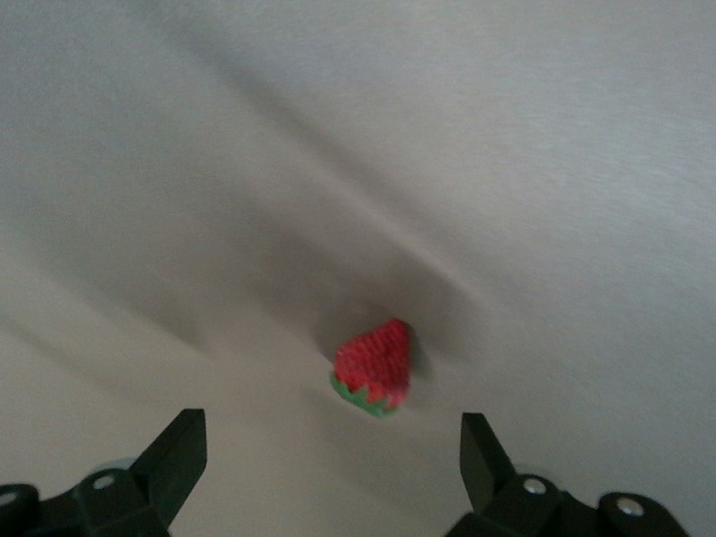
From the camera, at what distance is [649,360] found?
6.63 inches

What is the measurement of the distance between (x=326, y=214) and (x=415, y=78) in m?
0.058

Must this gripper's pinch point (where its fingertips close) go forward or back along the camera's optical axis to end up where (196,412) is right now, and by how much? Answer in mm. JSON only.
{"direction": "back", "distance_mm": 20}

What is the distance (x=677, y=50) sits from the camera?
131mm

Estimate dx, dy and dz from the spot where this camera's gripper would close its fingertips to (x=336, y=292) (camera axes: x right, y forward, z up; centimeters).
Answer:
(0.0, 1.4, 5.4)

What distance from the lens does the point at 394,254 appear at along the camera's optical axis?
169 mm

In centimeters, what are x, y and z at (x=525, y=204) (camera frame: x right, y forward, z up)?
(5.8, 15.4, 2.5)

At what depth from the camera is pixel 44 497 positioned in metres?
0.257

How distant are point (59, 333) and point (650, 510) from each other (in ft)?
0.792

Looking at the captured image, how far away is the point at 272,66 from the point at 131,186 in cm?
7.7

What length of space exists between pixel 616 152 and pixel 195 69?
14.9cm

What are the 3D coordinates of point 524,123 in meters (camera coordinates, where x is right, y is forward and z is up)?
(0.055, 0.145, 0.050)

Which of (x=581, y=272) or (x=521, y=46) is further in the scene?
(x=581, y=272)

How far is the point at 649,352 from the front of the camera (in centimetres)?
16.7

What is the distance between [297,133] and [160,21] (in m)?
0.060

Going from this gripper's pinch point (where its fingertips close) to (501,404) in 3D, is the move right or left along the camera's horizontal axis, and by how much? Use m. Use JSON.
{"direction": "right", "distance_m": 0.071}

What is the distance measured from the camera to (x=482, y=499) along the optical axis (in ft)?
0.397

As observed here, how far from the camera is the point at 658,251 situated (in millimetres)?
153

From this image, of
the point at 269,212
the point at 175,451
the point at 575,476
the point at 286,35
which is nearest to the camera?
the point at 175,451

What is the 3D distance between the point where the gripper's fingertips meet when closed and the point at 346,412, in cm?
3.6

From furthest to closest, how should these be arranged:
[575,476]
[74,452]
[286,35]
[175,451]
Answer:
[74,452], [575,476], [286,35], [175,451]

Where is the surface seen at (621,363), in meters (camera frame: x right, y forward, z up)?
(0.103, 0.171, -0.036)

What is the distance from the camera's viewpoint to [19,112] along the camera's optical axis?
0.561 ft

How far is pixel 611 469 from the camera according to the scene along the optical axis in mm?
190

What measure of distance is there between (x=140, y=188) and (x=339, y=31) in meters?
0.100

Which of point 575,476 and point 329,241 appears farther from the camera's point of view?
point 575,476

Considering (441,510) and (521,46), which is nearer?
(521,46)
